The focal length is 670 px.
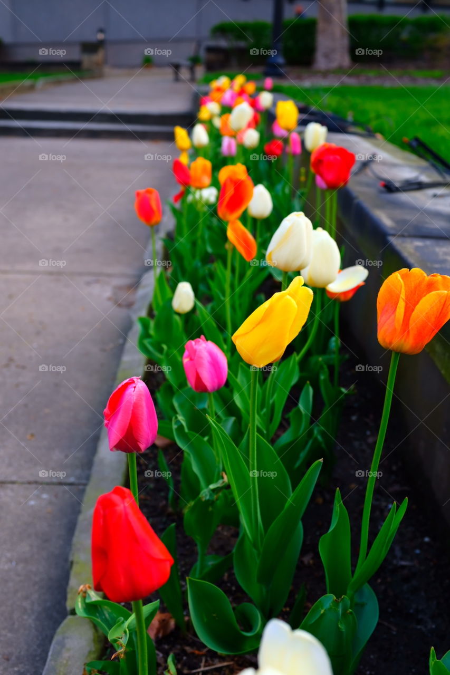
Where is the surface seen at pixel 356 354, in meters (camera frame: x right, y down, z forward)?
(0.53, 0.07, 2.67)

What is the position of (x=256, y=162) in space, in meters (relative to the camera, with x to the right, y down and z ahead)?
(0.21, -1.17, 4.48)

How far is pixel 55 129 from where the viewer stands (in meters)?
9.29

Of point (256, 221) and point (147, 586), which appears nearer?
point (147, 586)

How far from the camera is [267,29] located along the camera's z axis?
66.2 ft

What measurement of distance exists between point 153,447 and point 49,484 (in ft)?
1.23

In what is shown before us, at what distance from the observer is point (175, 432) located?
1.64 m

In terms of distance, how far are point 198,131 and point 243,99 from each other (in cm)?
98

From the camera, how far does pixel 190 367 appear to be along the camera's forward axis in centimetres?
141

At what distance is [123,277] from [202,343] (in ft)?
9.20

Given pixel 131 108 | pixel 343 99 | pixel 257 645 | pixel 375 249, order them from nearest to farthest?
pixel 257 645
pixel 375 249
pixel 343 99
pixel 131 108

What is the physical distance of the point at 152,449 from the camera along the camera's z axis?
7.79 ft

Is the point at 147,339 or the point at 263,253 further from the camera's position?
the point at 263,253

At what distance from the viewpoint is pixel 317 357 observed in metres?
2.19

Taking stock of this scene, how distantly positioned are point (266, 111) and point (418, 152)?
3.27 metres

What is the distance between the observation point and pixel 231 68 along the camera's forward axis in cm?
1970

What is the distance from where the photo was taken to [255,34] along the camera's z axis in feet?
66.2

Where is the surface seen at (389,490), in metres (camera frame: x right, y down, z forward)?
(0.49, 0.46, 2.01)

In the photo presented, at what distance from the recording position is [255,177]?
430 cm

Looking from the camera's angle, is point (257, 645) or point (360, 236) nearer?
point (257, 645)

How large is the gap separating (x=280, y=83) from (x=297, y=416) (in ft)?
34.3

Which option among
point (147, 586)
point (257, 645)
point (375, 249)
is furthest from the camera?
point (375, 249)

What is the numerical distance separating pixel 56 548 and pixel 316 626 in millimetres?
1093
